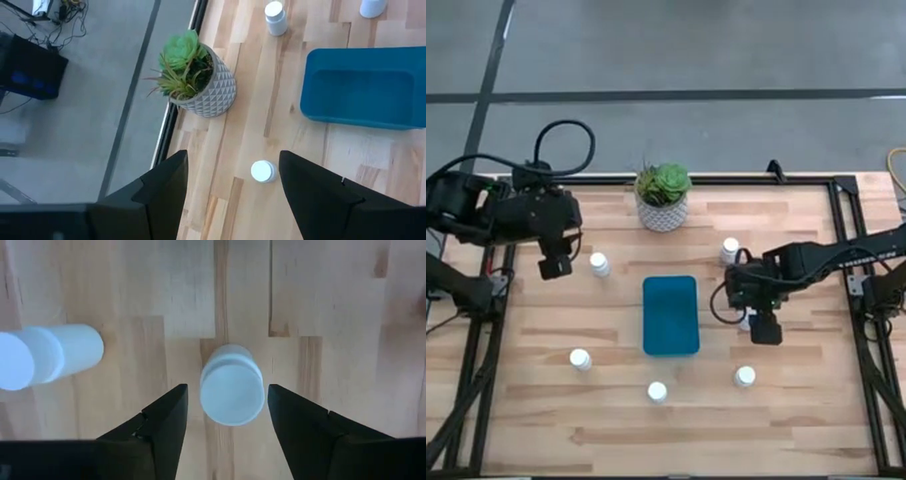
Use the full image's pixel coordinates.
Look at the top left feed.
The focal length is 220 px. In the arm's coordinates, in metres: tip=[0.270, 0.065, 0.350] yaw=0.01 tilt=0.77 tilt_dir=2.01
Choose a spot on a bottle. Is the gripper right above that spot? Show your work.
Bottle: pixel (262, 171)
Where the gripper would land: (289, 187)
Error right in the image ≈ -0.038 m
Error up in the image ≈ 0.025 m
Image right, in the arm's axes = (cos(yaw), sin(yaw)) = (cos(0.01), sin(0.01)) = (1.000, 0.010)
Image up, in the arm's axes = (-sin(yaw), cos(yaw)) = (-0.010, 1.000)
Move = error right × image right + error up × image up = -0.038 × (1.000, 0.010) + 0.025 × (-0.010, 1.000) = (-0.038, 0.025) m
Goal = tip + move = (0.270, 0.065) + (-0.038, 0.025) = (0.232, 0.090) m
Length of the move = √((-0.038)² + 0.025²) = 0.045 m
Lined up (within 0.02 m)? 0.045 ≥ 0.02, so no
